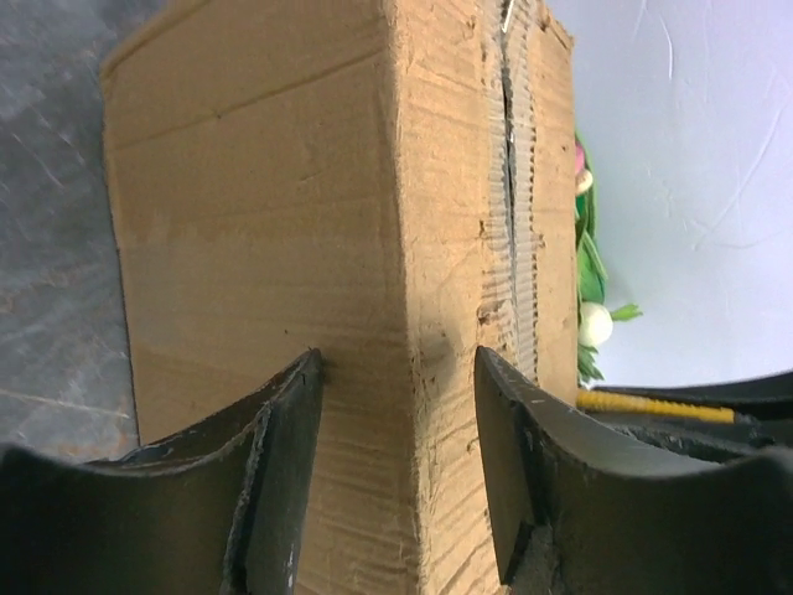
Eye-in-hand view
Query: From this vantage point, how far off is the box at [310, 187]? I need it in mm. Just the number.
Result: 150
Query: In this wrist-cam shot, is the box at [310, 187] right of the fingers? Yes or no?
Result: No
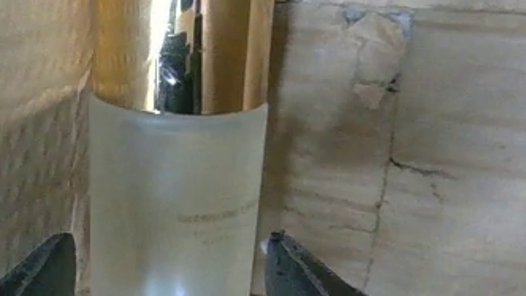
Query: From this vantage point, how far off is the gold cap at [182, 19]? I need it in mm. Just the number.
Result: 141
